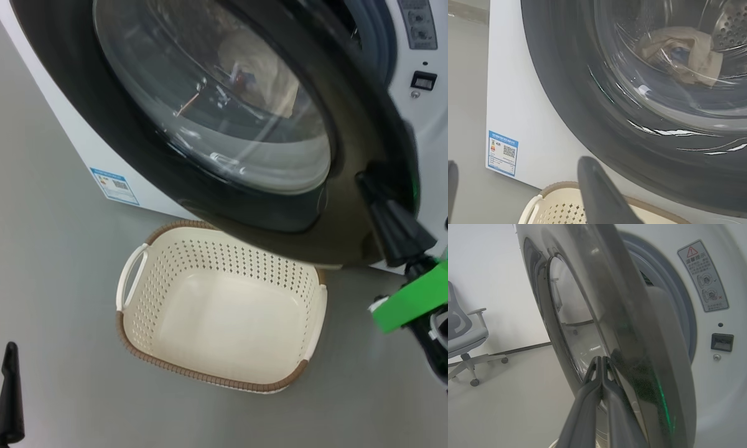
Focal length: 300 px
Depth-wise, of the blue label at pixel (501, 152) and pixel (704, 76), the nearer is pixel (704, 76).
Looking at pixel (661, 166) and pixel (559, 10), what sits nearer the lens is pixel (559, 10).
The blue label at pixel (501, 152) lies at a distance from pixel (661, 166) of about 0.309 m.
